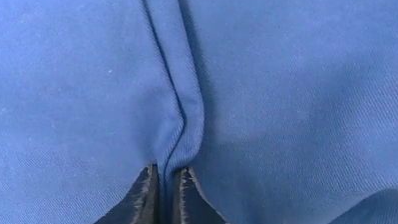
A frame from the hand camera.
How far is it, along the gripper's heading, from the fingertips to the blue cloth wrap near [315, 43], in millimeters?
12 mm
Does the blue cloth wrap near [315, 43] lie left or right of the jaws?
right
